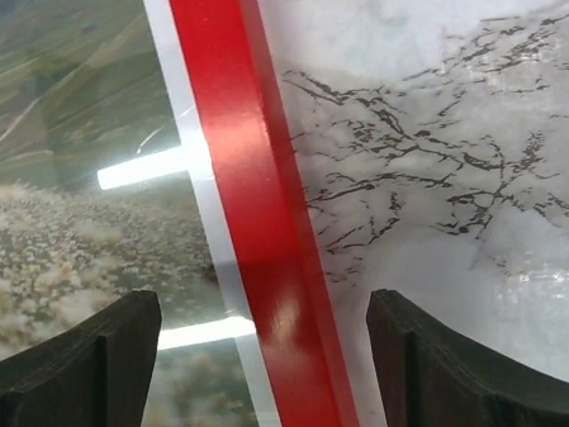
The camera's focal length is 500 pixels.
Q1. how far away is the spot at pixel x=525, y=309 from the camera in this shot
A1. 15.3cm

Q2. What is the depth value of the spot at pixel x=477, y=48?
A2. 14.4cm

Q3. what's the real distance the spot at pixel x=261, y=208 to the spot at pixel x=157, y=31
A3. 6.6cm

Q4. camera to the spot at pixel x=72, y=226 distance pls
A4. 18.1cm

